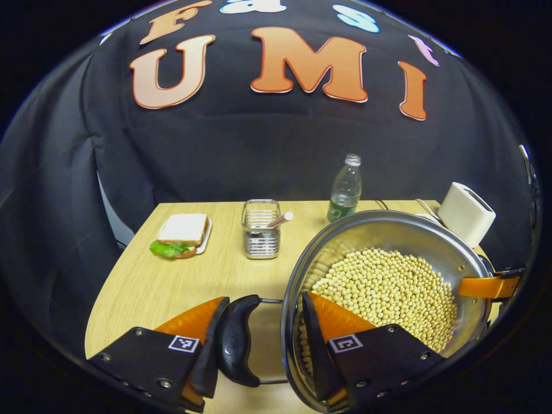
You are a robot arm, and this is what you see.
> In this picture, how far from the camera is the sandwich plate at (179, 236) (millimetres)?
354 mm.
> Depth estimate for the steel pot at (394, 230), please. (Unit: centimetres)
21.8 cm.
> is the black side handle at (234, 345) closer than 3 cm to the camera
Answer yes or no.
No.
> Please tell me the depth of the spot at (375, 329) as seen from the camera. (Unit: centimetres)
6.4 cm.
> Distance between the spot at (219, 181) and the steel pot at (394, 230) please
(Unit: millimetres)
558 mm.
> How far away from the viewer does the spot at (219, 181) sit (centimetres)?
61.9 cm.
